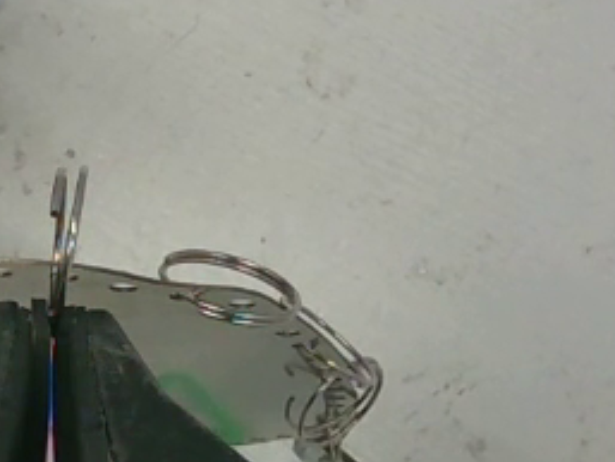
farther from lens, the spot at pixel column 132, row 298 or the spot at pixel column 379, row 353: The spot at pixel column 379, row 353.
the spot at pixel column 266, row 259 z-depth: 38.9 centimetres.
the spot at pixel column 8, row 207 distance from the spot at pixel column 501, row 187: 18.3 centimetres.
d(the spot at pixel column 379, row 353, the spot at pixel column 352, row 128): 8.7 centimetres.
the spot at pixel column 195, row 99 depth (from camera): 40.8 centimetres.
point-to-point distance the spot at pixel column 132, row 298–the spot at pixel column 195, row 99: 25.5 centimetres.
